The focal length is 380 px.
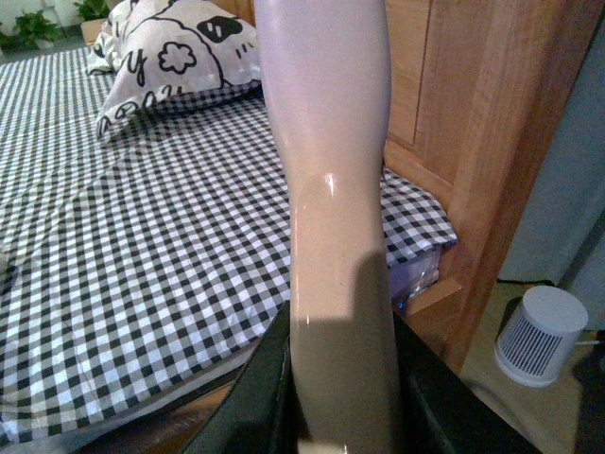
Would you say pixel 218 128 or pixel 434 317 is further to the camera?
pixel 218 128

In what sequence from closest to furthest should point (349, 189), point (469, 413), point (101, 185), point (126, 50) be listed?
point (469, 413)
point (349, 189)
point (101, 185)
point (126, 50)

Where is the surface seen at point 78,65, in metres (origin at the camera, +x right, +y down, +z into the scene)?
(-0.685, -0.507, 1.142)

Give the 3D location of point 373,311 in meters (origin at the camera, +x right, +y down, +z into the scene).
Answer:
(0.015, 0.017, 0.078)

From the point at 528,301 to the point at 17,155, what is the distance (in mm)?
1067

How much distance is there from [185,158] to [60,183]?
0.688 feet

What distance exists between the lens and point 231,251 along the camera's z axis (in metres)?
0.448

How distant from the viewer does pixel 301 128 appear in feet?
0.314

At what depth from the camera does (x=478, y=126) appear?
0.401 meters

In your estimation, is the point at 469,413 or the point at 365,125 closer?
the point at 469,413

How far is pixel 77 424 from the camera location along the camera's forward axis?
32.7cm

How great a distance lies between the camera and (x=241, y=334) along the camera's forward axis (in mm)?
382

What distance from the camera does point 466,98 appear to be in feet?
1.329

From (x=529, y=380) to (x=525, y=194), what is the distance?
583mm

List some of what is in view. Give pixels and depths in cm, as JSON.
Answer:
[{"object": "small white round appliance", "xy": [541, 336], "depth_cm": 75.4}, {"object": "beige brush handle", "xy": [331, 170], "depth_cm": 9.1}]

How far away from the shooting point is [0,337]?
385mm

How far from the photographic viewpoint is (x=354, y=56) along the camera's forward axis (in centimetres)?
9.7

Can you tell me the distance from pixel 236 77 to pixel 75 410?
0.630 m
